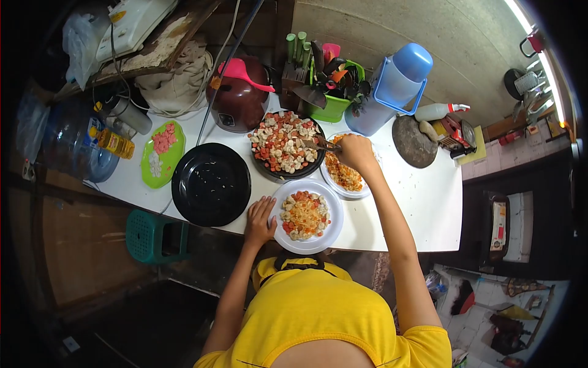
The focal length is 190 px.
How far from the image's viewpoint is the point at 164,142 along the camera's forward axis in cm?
52.0

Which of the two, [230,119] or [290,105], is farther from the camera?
[290,105]

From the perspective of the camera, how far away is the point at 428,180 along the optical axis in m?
0.643

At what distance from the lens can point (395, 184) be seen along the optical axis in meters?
0.619

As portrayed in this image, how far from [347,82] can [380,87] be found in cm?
10.0

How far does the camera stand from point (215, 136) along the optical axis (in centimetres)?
58.1

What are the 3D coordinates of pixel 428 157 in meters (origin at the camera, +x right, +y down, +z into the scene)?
(0.520, -0.116, 0.606)

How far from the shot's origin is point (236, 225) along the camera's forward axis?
20.96 inches

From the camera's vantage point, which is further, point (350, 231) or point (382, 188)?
point (350, 231)

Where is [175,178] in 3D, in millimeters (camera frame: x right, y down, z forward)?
(-350, -25, 456)

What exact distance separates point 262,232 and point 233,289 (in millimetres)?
176

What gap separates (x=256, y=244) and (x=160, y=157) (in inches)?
17.84

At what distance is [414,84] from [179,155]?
741mm

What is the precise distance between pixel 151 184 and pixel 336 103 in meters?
0.694

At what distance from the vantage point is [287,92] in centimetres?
53.1

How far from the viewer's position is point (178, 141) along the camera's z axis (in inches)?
21.26

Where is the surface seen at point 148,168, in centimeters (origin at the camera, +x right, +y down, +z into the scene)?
(-52.7, -6.3, 50.7)

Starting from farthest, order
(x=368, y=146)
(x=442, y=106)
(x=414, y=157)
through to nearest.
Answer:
(x=414, y=157)
(x=442, y=106)
(x=368, y=146)

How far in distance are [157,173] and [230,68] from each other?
1.361 feet

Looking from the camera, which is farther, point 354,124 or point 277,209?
point 354,124

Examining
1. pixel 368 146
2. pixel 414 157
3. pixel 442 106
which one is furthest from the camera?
pixel 414 157

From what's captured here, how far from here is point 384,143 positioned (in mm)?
647

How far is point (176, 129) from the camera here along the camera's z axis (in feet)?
1.785
